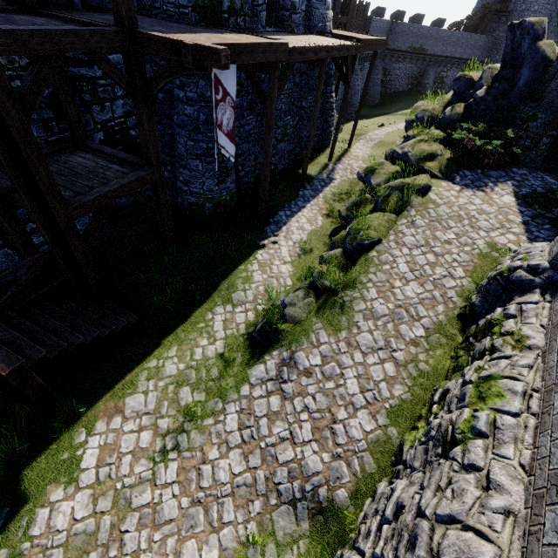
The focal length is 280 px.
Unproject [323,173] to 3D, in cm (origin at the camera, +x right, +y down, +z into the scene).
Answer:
(262, -612, 1625)

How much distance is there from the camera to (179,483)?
5410 millimetres

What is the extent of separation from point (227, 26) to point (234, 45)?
4.76 meters

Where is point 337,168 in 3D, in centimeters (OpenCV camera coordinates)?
(353, -661, 1672)

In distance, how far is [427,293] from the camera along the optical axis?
787 centimetres

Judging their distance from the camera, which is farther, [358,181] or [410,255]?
[358,181]

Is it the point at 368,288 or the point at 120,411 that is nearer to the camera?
the point at 120,411

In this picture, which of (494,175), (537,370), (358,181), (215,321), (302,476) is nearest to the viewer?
(537,370)

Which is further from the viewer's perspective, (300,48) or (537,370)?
(300,48)

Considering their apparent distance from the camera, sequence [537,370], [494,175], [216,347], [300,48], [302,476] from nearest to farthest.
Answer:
[537,370] → [302,476] → [216,347] → [300,48] → [494,175]

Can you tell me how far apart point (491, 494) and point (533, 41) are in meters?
17.9

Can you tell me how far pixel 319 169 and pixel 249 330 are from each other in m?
12.2

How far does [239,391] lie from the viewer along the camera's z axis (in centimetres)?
650

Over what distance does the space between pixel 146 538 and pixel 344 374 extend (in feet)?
15.8

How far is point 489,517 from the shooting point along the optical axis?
2.94 m

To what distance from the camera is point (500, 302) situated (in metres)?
6.16

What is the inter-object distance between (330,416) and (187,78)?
10804mm

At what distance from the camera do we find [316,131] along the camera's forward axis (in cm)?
1752

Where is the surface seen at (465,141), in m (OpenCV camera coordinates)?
(8.14, -6.00, 12.20)

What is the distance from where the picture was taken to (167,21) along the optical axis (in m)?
8.77

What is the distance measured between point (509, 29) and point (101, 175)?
1844 cm

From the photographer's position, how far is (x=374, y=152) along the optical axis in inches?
760

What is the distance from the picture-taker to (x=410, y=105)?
35.1m
